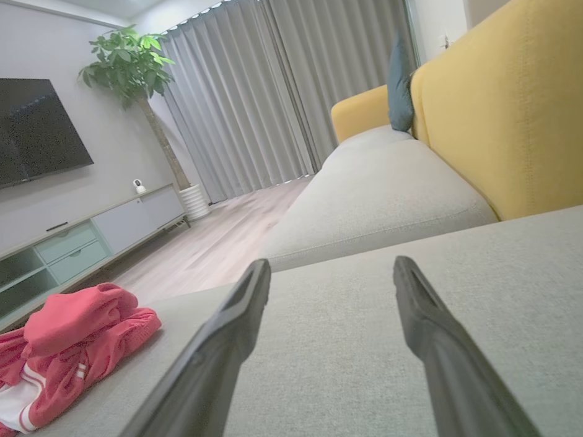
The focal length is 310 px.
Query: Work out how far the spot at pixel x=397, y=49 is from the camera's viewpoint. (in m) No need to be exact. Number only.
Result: 1.71
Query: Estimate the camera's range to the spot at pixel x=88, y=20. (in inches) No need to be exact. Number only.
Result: 131
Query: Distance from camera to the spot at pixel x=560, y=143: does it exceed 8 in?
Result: yes
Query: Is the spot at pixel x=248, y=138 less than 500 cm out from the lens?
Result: yes
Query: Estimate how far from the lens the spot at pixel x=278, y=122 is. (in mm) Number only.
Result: 3839
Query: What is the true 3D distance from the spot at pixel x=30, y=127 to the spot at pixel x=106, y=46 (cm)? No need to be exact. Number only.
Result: 120
